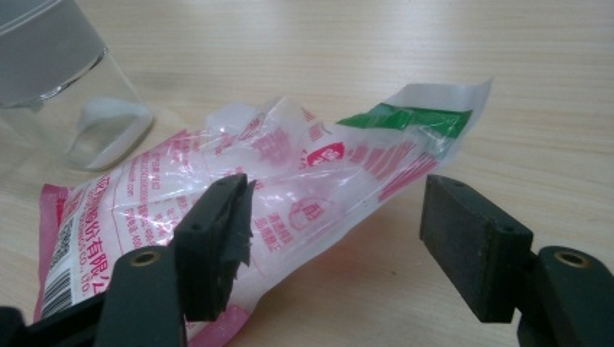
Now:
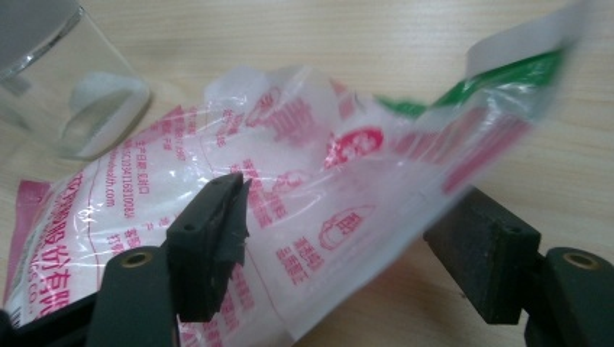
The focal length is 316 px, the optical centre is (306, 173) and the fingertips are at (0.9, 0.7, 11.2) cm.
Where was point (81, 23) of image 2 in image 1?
[103, 61]
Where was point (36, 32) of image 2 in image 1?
[69, 68]
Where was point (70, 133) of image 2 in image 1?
[78, 148]
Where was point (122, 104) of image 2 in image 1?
[128, 126]
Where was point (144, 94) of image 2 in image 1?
[147, 119]
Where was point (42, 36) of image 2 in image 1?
[75, 71]
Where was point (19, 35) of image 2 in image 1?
[56, 70]
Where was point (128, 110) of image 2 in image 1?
[133, 131]
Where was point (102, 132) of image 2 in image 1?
[109, 148]
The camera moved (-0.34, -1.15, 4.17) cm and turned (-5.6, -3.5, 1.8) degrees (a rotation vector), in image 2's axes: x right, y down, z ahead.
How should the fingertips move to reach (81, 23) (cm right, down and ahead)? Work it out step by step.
Match in image 1: (103, 61)
Lens distortion: small
Without the rotation = (103, 61) rotated by (5.6, 3.5, -1.8) degrees = (118, 36)
Shift in x = 118 - 81 = 37 px
Pixels from centre = 118 - 306 = -188 px
Depth = (focal length * move right - pixels from centre * move ahead) / shift = (316 * (-0.34) - (-188) * 4.17) / 37 = (-107.44 - (-783.96)) / 37 = 676.52 / 37 = 18.3 cm
Right of the camera ~ -13.2 cm
Down from the camera ~ -8.8 cm
Offset = (right, down, depth) - fingertips = (-13.2, -8.8, 18.3) - (0.9, 0.7, 11.2) = (-14.1, -9.5, 7.1) cm
Is that point where the fingertips would close? no
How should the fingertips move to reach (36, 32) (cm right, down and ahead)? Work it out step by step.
Match in image 1: (69, 68)
Lens distortion: small
Without the rotation = (69, 68) rotated by (5.6, 3.5, -1.8) degrees = (87, 45)
Shift in x = 87 - 36 = 51 px
Pixels from centre = 87 - 306 = -219 px
Depth = (focal length * move right - pixels from centre * move ahead) / shift = (316 * (-0.34) - (-219) * 4.17) / 51 = (-107.44 - (-913.23)) / 51 = 805.79 / 51 = 15.8 cm
Right of the camera = (x - centre x) * depth / focal length = (36 - 306) * 15.8 / 316 = -13.5 cm
Down from the camera = (y - centre y) * depth / focal length = (32 - 173) * 15.8 / 316 = -7.1 cm
Offset = (right, down, depth) - fingertips = (-13.5, -7.1, 15.8) - (0.9, 0.7, 11.2) = (-14.4, -7.8, 4.6) cm
Is that point where the fingertips would close? no
